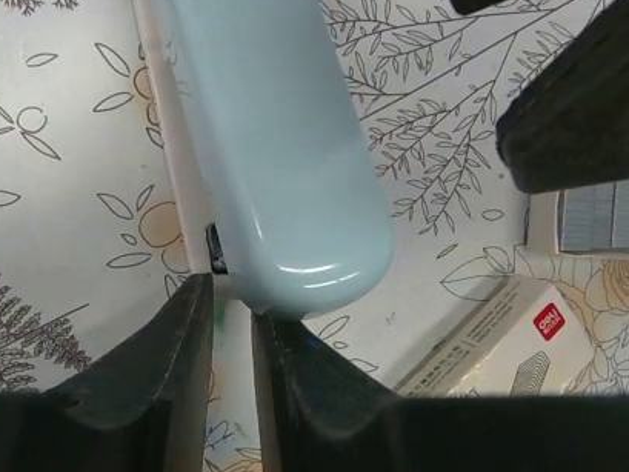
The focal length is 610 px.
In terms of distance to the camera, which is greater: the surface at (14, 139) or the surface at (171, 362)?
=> The surface at (14, 139).
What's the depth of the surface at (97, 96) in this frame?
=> 5.7 inches.
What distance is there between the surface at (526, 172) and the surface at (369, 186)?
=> 1.6 inches.
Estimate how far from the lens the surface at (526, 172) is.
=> 2.8 inches.
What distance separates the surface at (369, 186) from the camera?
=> 4.3 inches.
